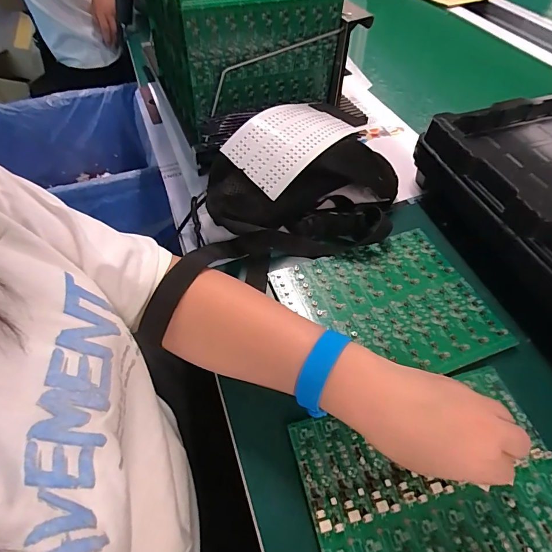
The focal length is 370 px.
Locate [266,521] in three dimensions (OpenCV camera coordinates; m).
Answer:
(-0.007, 0.185, 0.291)

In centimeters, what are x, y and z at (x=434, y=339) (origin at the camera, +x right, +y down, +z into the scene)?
(15.4, 6.1, 36.4)

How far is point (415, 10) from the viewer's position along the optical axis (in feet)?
3.218

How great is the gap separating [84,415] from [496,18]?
1.181 meters

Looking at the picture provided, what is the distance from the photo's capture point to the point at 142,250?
31.9 cm

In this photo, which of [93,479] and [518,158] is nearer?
[93,479]

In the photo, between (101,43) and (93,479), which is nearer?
(93,479)

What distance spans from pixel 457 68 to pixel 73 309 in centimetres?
107.5

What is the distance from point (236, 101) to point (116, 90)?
2.207ft

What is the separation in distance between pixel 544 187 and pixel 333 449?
1.149 ft

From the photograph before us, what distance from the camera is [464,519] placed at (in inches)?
11.05

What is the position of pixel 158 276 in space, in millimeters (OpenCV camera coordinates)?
(-101, -1, 324)

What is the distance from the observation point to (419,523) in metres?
0.280

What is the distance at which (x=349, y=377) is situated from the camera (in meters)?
0.267

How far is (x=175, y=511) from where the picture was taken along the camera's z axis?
31.3 centimetres

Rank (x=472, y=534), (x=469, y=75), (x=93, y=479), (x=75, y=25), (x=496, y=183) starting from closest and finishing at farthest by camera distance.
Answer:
(x=93, y=479) < (x=472, y=534) < (x=496, y=183) < (x=469, y=75) < (x=75, y=25)

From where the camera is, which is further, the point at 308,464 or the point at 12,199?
the point at 308,464

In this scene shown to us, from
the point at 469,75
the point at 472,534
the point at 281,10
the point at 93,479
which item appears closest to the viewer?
the point at 93,479

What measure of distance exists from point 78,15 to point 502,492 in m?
1.377

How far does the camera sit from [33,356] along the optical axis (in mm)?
226

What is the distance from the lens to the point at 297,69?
489 mm

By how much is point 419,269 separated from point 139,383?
0.307 m

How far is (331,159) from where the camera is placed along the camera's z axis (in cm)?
41.8
